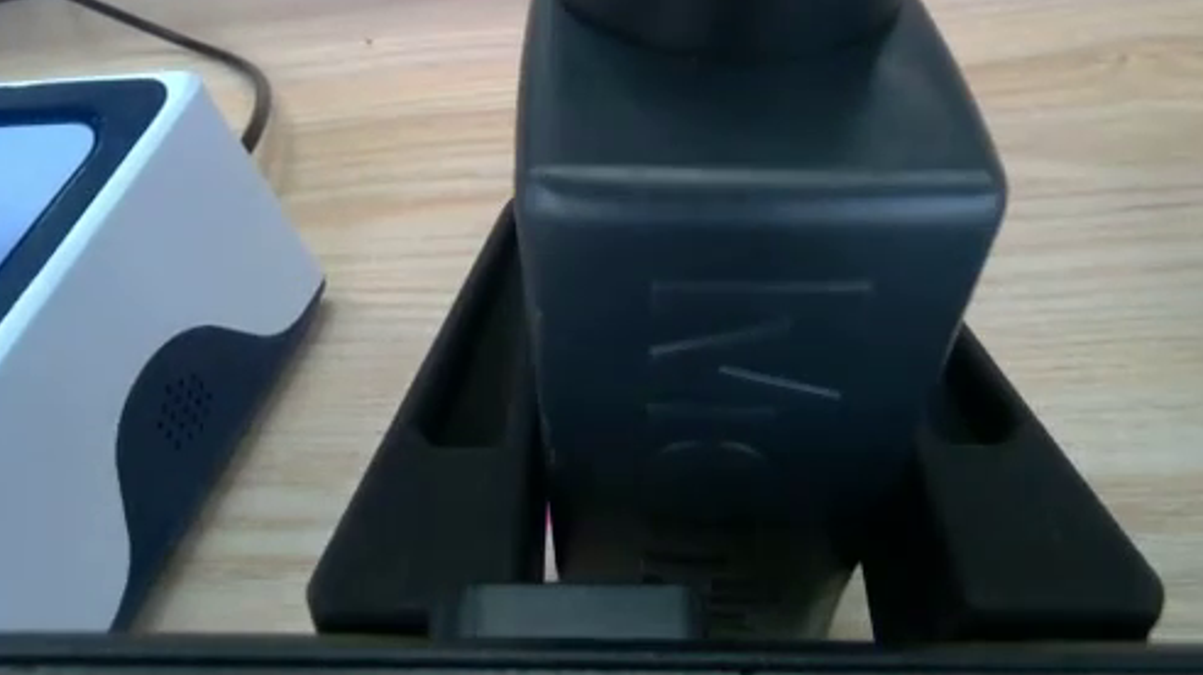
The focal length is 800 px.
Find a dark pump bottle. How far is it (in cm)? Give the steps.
Pixel: (761, 189)
Opposite edges: (519, 217), (1001, 217)
Span in the image = 1001 - 519 = 482 px
Actual span ≈ 3.4 cm
Depth = focal length * actual span / span in the image = 800 * 3.4 / 482 = 5.6 cm
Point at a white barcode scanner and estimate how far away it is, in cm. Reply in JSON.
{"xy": [86, 277], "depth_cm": 13.7}
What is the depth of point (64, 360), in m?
0.132
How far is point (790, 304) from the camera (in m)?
0.060
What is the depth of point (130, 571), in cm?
14.4
